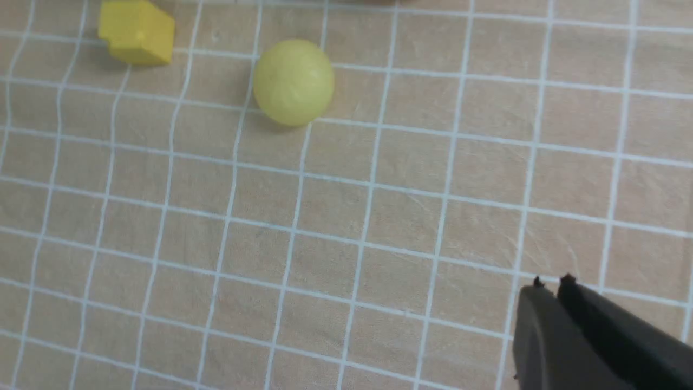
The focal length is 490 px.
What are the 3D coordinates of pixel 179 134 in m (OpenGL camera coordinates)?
(-0.127, 0.050, -0.352)

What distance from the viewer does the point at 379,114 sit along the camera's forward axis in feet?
1.07

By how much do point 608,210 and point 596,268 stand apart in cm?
3.5

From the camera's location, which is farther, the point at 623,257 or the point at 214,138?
the point at 214,138

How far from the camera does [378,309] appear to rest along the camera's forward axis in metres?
0.31

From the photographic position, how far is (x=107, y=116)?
0.37 metres

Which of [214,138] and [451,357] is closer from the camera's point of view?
[451,357]

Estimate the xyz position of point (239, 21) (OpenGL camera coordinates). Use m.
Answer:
(-0.084, 0.131, -0.353)

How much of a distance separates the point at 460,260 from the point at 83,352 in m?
0.28

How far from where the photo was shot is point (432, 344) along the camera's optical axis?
30.5cm

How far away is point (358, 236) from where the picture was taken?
32.0 cm

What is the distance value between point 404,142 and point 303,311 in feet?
0.42

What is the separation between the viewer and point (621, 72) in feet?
0.98

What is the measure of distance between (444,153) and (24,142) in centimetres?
31.9

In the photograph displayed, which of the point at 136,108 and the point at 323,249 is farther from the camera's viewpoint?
the point at 136,108

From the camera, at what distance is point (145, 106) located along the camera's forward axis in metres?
0.36

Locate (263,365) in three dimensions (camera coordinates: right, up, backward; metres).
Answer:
(-0.062, -0.108, -0.327)

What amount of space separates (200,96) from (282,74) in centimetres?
8.3

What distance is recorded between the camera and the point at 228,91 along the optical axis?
348 millimetres

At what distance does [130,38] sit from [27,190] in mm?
148

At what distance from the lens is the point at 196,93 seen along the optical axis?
353 millimetres
